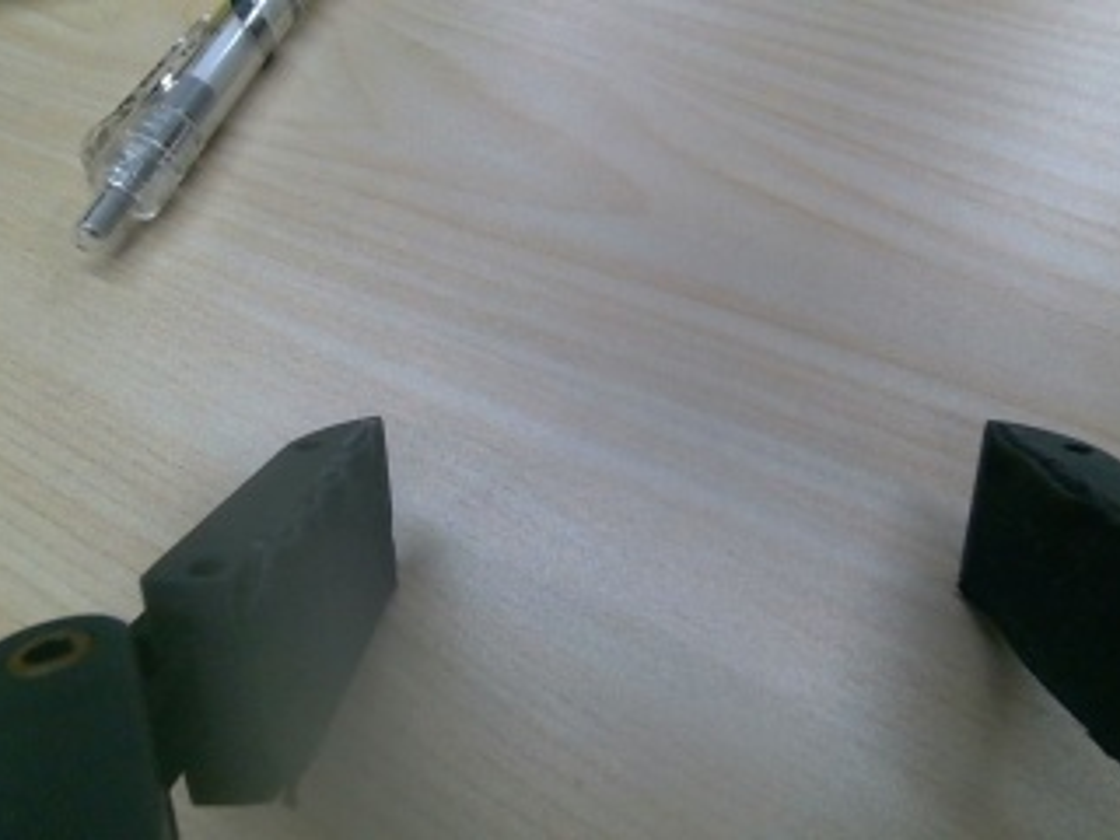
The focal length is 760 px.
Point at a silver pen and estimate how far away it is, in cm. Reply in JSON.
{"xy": [141, 148], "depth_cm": 13.0}
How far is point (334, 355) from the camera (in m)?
0.120
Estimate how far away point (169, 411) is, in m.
0.116
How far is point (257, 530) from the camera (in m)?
0.060
